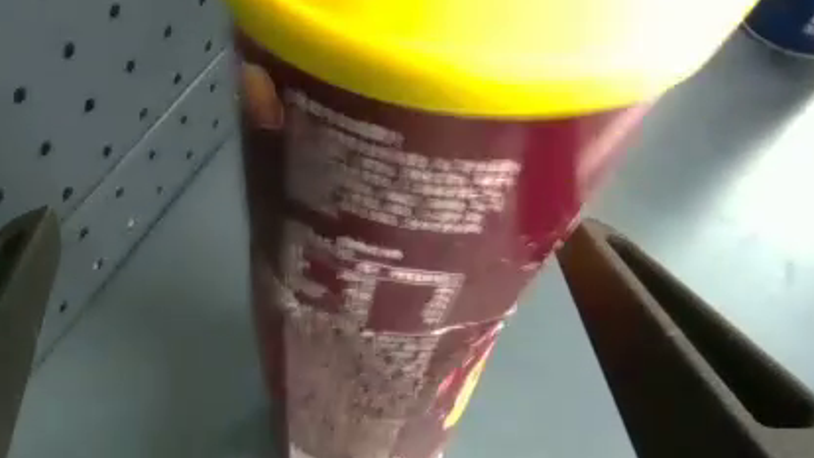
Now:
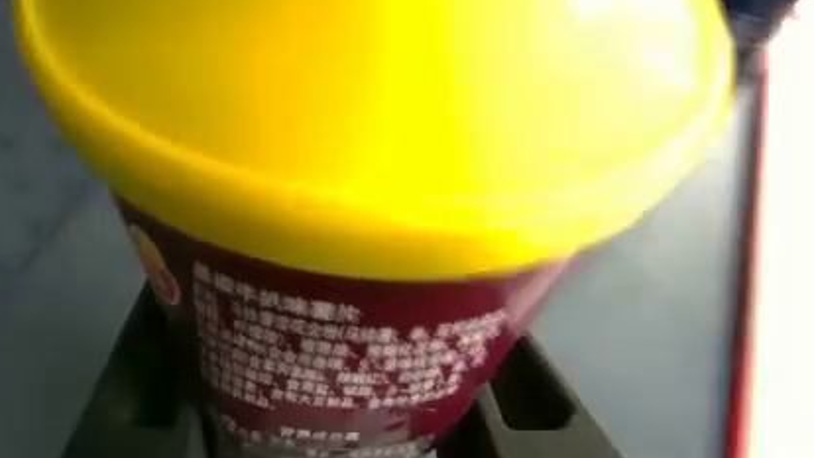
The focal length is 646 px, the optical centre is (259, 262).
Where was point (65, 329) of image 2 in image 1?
[194, 285]
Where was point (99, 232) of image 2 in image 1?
[220, 201]
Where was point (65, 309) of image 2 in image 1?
[193, 268]
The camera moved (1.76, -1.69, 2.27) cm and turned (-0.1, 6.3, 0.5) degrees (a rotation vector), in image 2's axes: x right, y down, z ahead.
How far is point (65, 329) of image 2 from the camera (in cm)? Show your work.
Same point in image 1: (194, 285)
Lens distortion: small
Corrected for the turn = (194, 285) rotated by (0.1, -6.3, -0.5) degrees = (121, 285)
Disparity in x = 121 - 65 = 56 px
Pixels from centre = 121 - 259 = -138 px
Depth = (focal length × move right - pixels from centre × move ahead) / disparity = (646 × 1.76 - (-138) × 2.27) / 56 = (1136.96 - (-313.26)) / 56 = 1450.22 / 56 = 25.9 cm
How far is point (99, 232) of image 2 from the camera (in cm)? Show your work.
Same point in image 1: (220, 201)
Lens distortion: small
Corrected for the turn = (220, 201) rotated by (0.1, -6.3, -0.5) degrees = (147, 200)
Disparity in x = 147 - 99 = 48 px
Pixels from centre = 147 - 259 = -112 px
Depth = (focal length × move right - pixels from centre × move ahead) / disparity = (646 × 1.76 - (-112) × 2.27) / 48 = (1136.96 - (-254.24)) / 48 = 1391.2 / 48 = 29.0 cm
